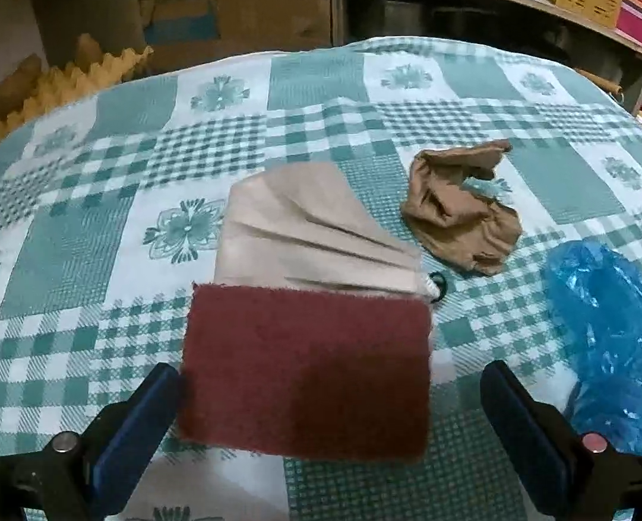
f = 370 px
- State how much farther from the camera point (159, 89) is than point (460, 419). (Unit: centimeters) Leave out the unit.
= 15.9
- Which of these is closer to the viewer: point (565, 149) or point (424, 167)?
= point (424, 167)
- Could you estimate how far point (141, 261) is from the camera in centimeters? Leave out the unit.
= 16.6
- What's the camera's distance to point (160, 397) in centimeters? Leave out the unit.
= 9.3
